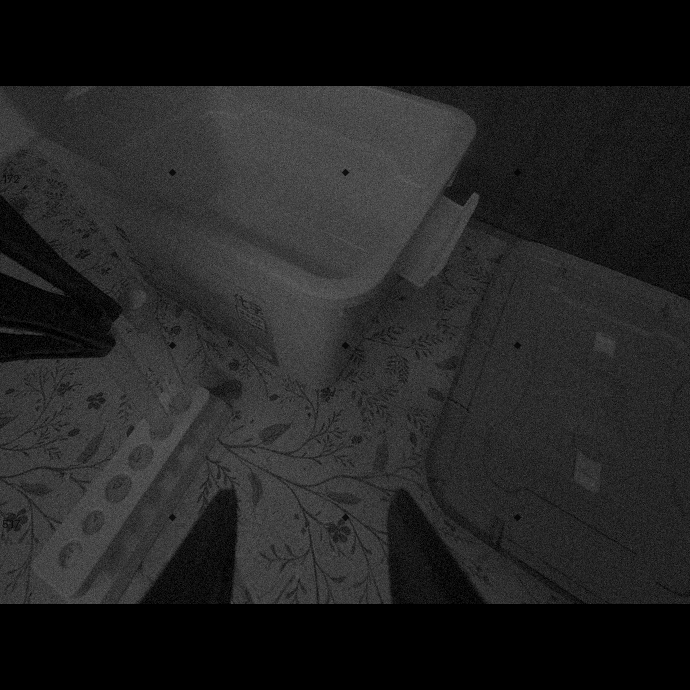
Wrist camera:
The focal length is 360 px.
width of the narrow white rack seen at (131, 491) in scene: 61 millimetres
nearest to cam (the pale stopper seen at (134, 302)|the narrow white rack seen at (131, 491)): the pale stopper
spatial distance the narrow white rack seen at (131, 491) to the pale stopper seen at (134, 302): 134 millimetres
